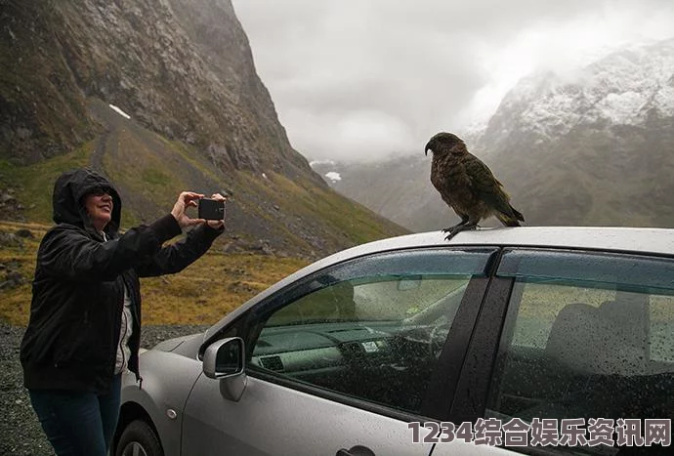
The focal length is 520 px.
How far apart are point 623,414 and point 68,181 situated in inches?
110

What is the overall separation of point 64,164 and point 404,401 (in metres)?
65.9

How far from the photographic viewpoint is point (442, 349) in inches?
78.8

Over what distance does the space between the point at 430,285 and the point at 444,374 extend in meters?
0.45

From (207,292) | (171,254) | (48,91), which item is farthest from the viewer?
(48,91)

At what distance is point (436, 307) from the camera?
2266 millimetres

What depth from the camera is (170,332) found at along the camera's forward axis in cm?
1416

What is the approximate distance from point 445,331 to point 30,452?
193 inches

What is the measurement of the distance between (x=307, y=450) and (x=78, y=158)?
68286mm

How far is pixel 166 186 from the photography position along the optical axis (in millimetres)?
69375

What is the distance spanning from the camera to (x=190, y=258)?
361cm

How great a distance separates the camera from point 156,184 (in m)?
68.9

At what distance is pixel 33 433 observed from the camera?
18.5 ft

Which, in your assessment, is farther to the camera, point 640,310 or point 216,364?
point 216,364

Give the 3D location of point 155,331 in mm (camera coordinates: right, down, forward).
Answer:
(-4942, 2824, 14297)

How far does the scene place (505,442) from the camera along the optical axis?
66.6 inches

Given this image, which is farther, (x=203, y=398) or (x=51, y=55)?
(x=51, y=55)

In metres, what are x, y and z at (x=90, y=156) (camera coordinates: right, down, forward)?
(-30.46, -8.81, 64.75)

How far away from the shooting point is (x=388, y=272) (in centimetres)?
241

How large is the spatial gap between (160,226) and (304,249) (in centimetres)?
7129

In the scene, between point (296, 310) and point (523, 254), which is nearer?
point (523, 254)

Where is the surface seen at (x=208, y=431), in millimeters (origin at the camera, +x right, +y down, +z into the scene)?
(-671, 1061, 2738)

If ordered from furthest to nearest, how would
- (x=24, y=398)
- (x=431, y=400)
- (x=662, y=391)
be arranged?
(x=24, y=398) > (x=431, y=400) > (x=662, y=391)
